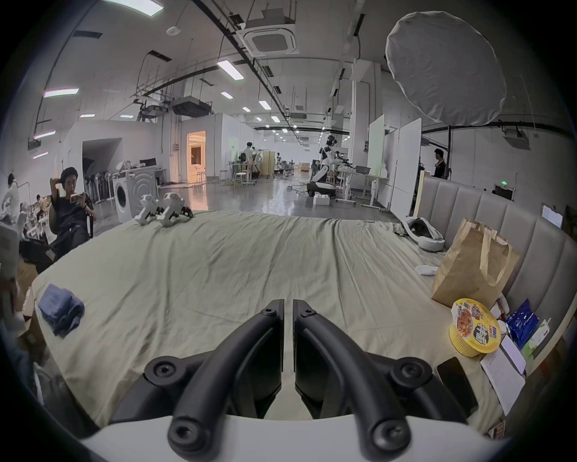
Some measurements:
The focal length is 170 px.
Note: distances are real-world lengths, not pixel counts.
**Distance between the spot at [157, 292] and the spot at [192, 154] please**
Somewhere around 26.6 ft.

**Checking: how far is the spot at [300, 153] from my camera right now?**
Estimated at 21.4 ft.

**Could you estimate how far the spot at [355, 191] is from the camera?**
Close to 16.5 ft.

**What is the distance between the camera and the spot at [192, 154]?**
Close to 21.1 ft.

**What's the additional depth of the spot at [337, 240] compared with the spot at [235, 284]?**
It's 1.0 ft farther away.

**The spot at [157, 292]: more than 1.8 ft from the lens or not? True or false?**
false

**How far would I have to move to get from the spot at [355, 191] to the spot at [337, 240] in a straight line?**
Looks like 16.0 ft.

